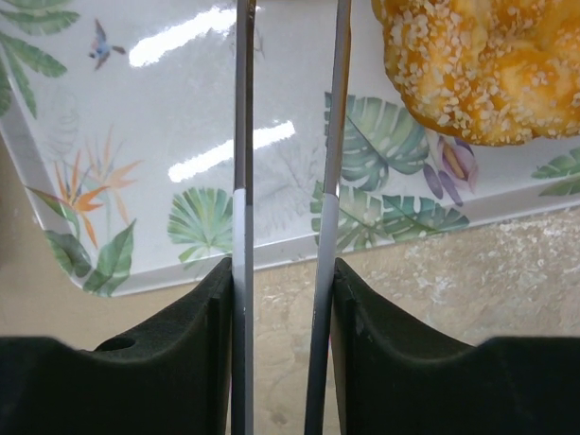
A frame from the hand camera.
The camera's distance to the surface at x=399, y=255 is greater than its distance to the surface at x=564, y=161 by 0.047 m.
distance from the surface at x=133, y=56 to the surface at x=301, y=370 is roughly 0.257 m
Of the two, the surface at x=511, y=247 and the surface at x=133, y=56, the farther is the surface at x=133, y=56.
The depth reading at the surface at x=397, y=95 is 0.232 m.
